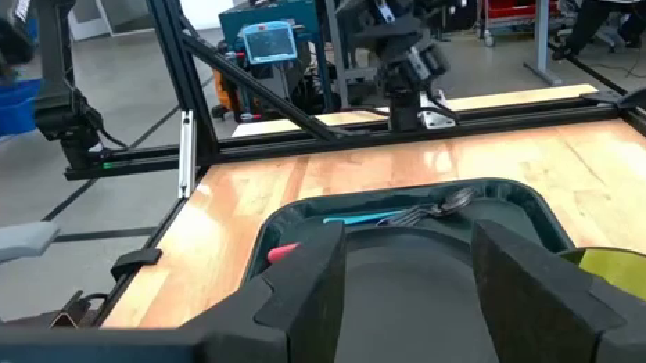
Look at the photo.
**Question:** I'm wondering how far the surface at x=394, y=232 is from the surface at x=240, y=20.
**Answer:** 1.94 metres.

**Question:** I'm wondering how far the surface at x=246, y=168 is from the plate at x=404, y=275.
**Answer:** 0.36 metres.

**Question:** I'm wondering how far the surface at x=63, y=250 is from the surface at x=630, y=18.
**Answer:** 3.17 metres.

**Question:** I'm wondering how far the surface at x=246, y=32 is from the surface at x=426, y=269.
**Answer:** 1.91 metres.

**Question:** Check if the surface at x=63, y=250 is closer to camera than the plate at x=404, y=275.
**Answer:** No.

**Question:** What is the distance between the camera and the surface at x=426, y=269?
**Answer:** 0.45 metres.

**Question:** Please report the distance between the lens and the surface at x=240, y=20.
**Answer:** 2.17 metres.

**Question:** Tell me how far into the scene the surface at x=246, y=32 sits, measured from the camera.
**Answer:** 2.13 metres.

